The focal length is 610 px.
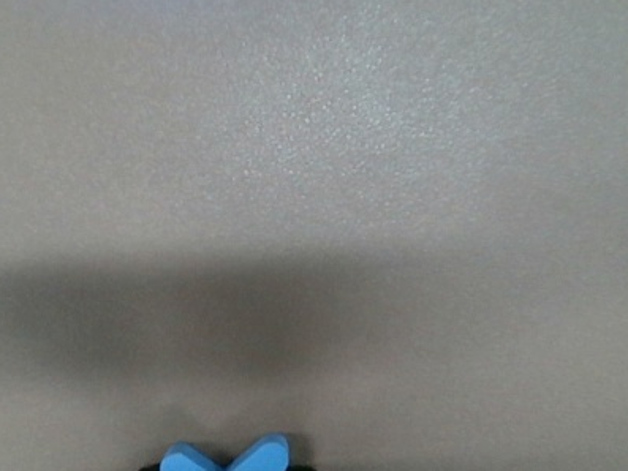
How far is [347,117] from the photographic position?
0.15 m

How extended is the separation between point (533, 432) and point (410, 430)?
0.03 m

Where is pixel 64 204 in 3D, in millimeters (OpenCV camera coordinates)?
(-61, -8, 146)

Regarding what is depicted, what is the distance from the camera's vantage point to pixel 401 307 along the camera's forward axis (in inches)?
5.96

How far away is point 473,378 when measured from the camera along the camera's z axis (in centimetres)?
15.3

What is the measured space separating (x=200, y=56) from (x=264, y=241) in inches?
1.82

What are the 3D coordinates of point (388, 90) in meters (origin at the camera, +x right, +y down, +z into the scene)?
(0.017, -0.034, 0.149)

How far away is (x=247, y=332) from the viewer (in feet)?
0.49

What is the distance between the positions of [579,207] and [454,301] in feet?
0.12

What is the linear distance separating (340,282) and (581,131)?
0.07m

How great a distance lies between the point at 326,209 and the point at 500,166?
0.140 ft

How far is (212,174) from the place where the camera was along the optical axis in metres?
0.15

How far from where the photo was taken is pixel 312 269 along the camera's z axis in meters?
0.15

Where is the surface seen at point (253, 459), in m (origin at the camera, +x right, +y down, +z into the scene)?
(-0.014, 0.053, 0.141)

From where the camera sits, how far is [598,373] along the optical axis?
0.15 m

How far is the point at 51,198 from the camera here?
0.14 metres

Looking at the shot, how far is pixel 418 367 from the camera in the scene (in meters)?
0.15
